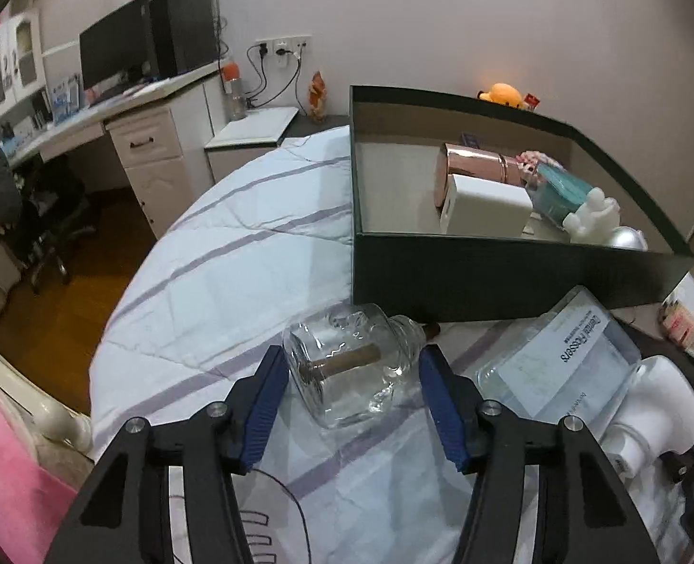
Prompt: What's the range from the camera to the spot at x=507, y=80?
Response: The camera is 37.9 inches from the spot at x=507, y=80.

Prompt: Looking at this photo, is the white figurine at x=591, y=214 or the dark green box at x=501, y=276 farther from where the picture was taken?
Response: the white figurine

Prompt: How far from the white cube charger at x=486, y=205 is the striped bedsheet at x=223, y=266?
Response: Estimated: 6.0 inches.

Prompt: Find the distance between the spot at x=242, y=292 and the camera.
Response: The camera is 5.8 inches from the spot at x=242, y=292.

Prompt: which is deeper the rose-gold cylinder at x=472, y=166 or the spot at x=407, y=41
Response: The spot at x=407, y=41 is farther.

Prompt: Pick the farther one: the spot at x=568, y=135 or the white cube charger at x=486, y=205.
Response: That would be the spot at x=568, y=135.

Prompt: what is distance of the striped bedsheet at x=223, y=266 to the camera
Response: 6.2 inches from the camera.

